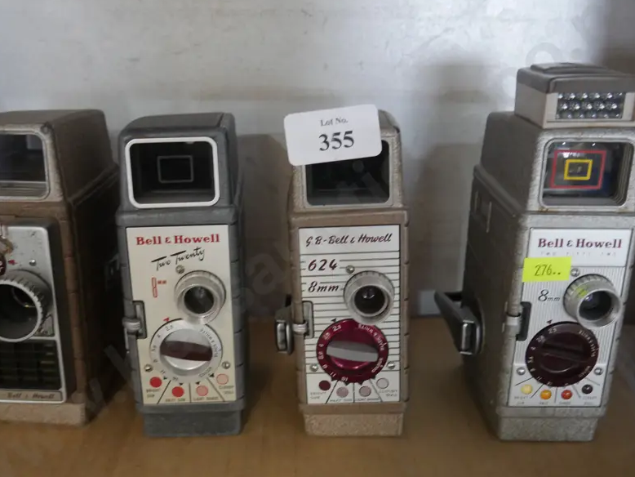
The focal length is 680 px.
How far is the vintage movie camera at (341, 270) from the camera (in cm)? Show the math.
Edge pixels: (343, 107), (341, 436)
True size: about 16.2 cm
Size in the image = sqrt((343 - 341)^2 + (436 - 107)^2) = 329 px
Distance = focal length * true size / size in the image = 680 * 16.2 / 329 = 33.5 cm
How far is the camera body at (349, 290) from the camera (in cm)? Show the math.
Edge pixels: (342, 107), (342, 435)
True size: about 16.2 cm
Size in the image = 435 - 107 = 328 px
Distance = focal length * true size / size in the image = 680 * 16.2 / 328 = 33.6 cm
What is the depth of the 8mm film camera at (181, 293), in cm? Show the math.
Edge pixels: (174, 114), (191, 436)
True size: about 15.9 cm
Size in the image = sqrt((191 - 174)^2 + (436 - 114)^2) = 322 px
Distance = focal length * true size / size in the image = 680 * 15.9 / 322 = 33.6 cm
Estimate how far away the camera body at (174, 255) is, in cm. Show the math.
Edge pixels: (174, 114), (191, 436)
True size: about 15.9 cm
Size in the image = sqrt((191 - 174)^2 + (436 - 114)^2) = 322 px
Distance = focal length * true size / size in the image = 680 * 15.9 / 322 = 33.6 cm
